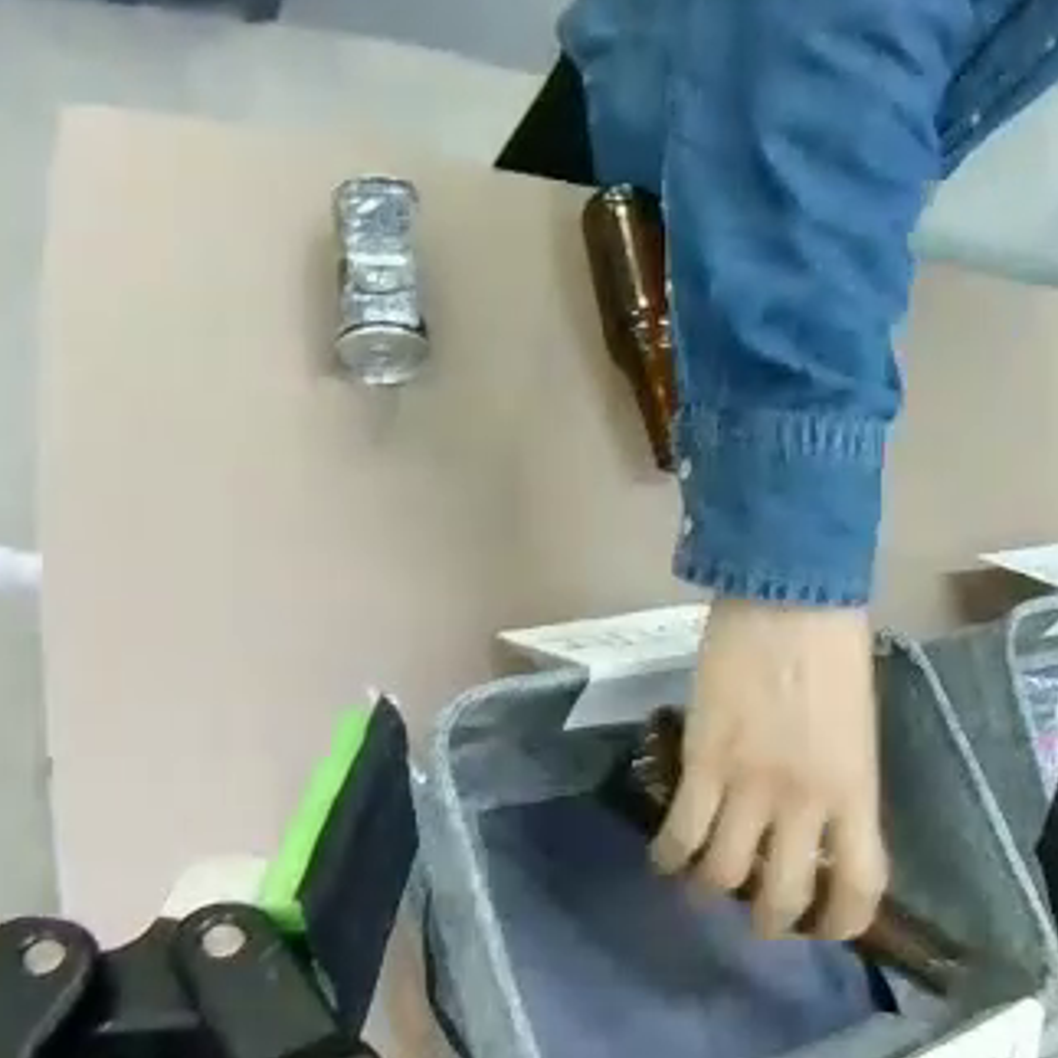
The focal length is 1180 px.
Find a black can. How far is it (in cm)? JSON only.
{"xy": [375, 276], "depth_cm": 61.9}
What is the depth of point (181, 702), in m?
0.511
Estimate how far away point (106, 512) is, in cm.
54.0
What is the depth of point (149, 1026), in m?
0.088
